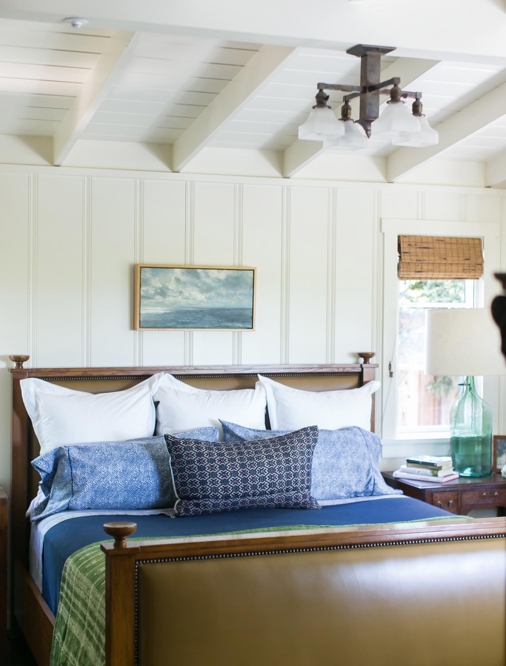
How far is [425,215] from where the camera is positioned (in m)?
4.33

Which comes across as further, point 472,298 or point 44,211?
point 472,298

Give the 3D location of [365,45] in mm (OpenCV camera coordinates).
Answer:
(351, -901, 2148)

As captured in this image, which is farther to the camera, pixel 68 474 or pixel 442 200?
pixel 442 200

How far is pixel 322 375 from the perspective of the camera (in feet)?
13.5

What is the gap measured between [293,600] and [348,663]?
243mm

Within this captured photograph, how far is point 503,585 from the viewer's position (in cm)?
214

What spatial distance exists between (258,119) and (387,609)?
247 cm

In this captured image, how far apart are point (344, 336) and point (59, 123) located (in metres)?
2.03

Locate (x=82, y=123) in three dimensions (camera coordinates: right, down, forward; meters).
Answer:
(-0.76, -0.94, 3.06)

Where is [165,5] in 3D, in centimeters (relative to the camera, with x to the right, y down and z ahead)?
(-26, -96, 201)

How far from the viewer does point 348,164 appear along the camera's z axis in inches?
165

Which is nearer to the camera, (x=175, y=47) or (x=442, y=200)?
(x=175, y=47)

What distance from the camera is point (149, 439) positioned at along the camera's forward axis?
341cm

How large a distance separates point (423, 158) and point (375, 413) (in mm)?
1532

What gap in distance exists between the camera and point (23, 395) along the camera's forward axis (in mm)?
3496

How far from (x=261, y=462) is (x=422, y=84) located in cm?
186

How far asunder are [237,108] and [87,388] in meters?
1.69

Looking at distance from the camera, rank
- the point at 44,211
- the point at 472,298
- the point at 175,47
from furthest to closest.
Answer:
the point at 472,298, the point at 44,211, the point at 175,47

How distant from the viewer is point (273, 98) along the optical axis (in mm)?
3227

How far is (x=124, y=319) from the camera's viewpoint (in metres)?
3.84

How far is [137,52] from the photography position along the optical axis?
266cm

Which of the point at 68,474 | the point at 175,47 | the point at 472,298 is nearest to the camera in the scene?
the point at 175,47
